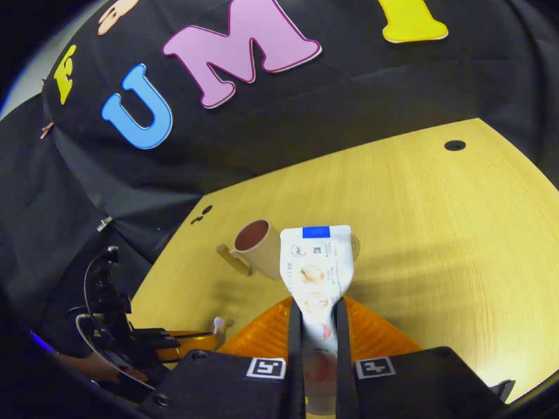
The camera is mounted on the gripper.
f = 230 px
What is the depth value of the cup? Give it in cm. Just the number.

35.3

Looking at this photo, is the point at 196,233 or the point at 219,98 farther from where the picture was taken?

point at 196,233

